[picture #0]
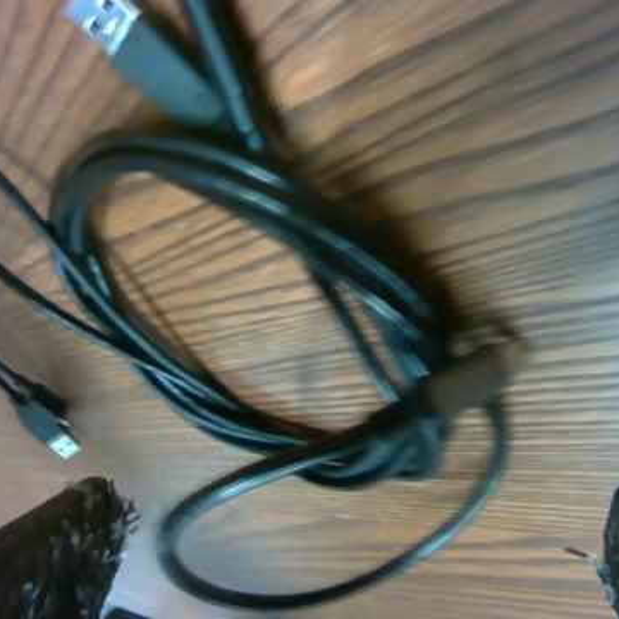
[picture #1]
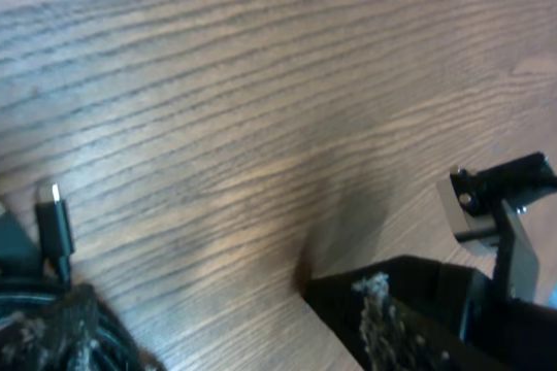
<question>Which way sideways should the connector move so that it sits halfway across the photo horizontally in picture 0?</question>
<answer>right</answer>
